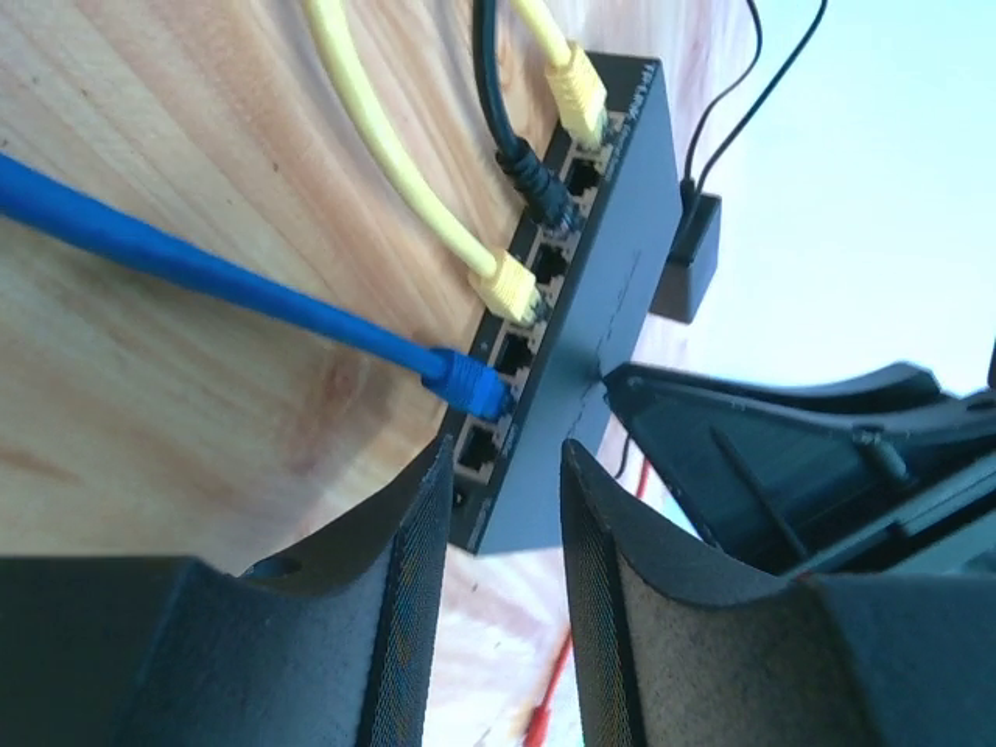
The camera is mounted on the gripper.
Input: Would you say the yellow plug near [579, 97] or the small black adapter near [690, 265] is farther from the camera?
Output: The small black adapter.
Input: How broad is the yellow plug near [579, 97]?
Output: 1.4 cm.
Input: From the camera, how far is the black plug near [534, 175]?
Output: 15.9 cm.
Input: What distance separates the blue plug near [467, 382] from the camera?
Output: 16.0 cm.
